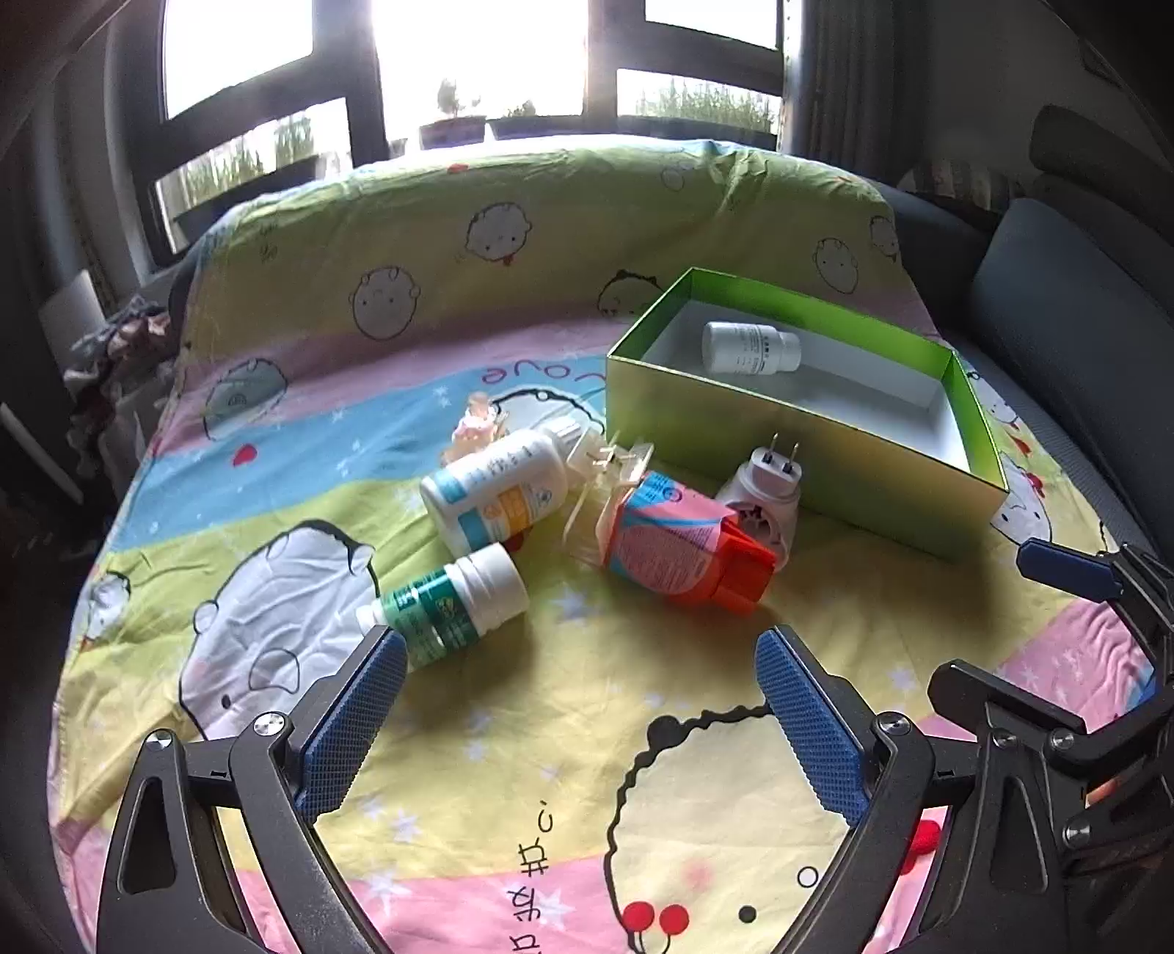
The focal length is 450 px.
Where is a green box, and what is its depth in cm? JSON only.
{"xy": [919, 478], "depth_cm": 21.2}
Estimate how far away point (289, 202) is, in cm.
37.7
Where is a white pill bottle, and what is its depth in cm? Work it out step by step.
Location: (503, 488)
Endpoints: (435, 523), (567, 457)
Span in the image = √((567 − 435)² + (523 − 457)²) = 148 px
Physical span ≈ 8.0 cm
Depth = focal length × physical span ÷ span in the image = 450 × 8.0 ÷ 148 = 24.3 cm
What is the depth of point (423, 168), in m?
0.406
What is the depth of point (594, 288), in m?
0.476
